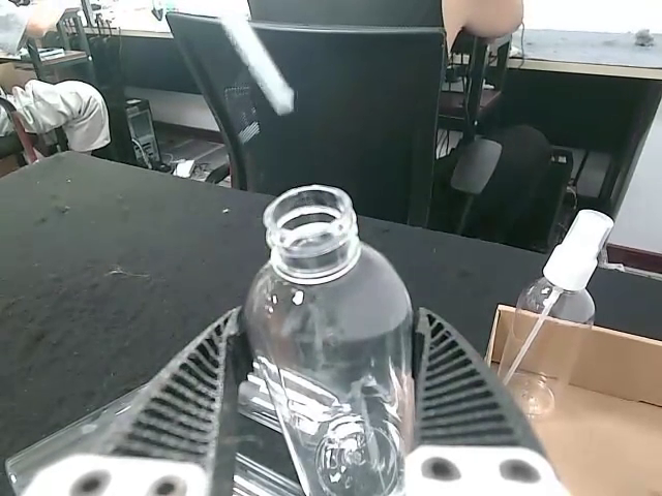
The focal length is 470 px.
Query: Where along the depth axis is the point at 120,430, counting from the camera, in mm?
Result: 83 millimetres
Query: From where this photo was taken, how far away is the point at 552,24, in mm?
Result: 1239 millimetres
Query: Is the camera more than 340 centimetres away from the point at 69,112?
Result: nope
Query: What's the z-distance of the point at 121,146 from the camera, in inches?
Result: 72.5 inches
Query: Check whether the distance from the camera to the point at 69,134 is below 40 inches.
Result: nope
